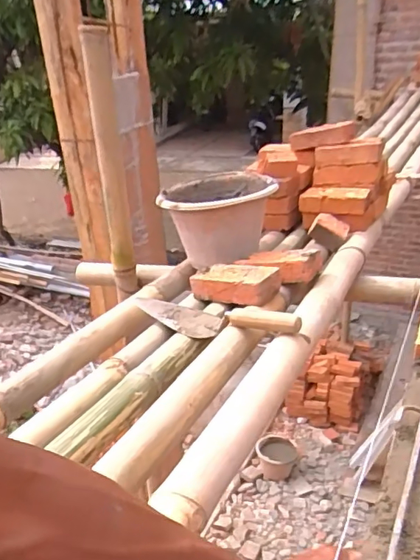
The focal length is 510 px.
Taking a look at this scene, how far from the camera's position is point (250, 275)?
92.8 centimetres

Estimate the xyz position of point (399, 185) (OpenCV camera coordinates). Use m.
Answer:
(0.568, -0.268, 1.629)

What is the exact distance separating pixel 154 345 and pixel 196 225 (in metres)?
0.331

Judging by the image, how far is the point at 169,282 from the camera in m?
1.083

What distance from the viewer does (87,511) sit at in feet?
1.000

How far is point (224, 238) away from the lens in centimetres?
112.3

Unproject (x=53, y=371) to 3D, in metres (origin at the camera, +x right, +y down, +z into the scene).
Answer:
(-0.259, 0.155, 0.814)

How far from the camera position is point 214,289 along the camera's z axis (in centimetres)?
95.1

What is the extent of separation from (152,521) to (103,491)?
0.151 feet

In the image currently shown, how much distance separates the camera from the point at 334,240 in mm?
1191

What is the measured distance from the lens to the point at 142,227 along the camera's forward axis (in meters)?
1.760

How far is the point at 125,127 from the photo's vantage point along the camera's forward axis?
5.504 ft

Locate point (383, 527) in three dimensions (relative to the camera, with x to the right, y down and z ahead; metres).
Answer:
(0.195, 0.281, 0.545)

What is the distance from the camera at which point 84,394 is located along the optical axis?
2.392 ft
